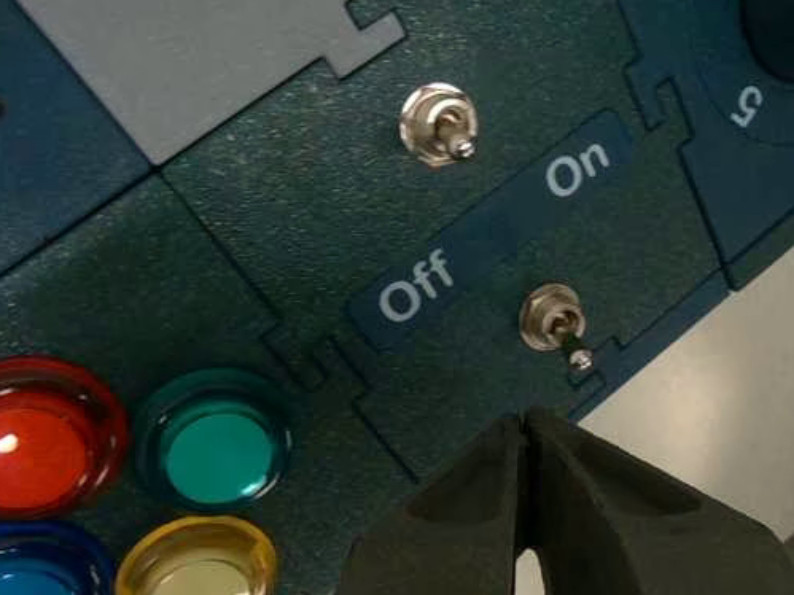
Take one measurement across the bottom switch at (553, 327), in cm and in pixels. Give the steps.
True size ~ 1.6 cm
Opposite edges: (519, 333), (586, 323)
Size in pixels = sqrt((586 - 519)**2 + (333 - 323)**2) = 68 px
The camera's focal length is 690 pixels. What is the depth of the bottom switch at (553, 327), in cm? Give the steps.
Distance from the camera = focal length * true size / size in pixels = 690 * 1.6 / 68 = 16.2 cm
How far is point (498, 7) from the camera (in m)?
0.141
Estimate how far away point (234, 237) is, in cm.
13.3
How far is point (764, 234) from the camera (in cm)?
19.0
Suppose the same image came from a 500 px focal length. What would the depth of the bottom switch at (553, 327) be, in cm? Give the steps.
Distance from the camera = focal length * true size / size in pixels = 500 * 1.6 / 68 = 11.8 cm
